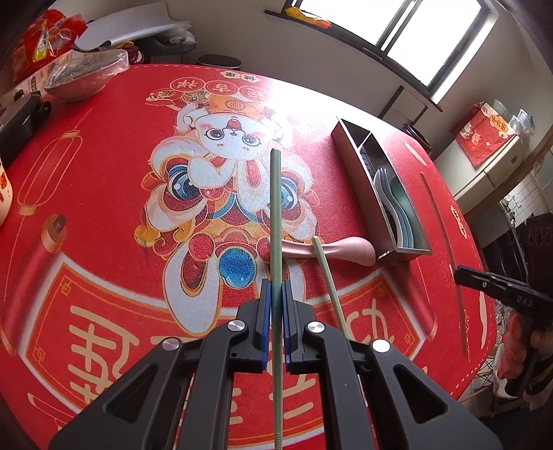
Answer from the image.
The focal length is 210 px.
* **the spot at x=436, y=163 or the spot at x=204, y=316 farther away:** spot at x=436, y=163
* **the spot at x=327, y=349 z distance from camera (inches):** 2.5
* **the spot at x=207, y=248 / the spot at x=408, y=185 distance (inches):** 17.3
* **camera range to the spot at x=408, y=185 (inches):** 16.0
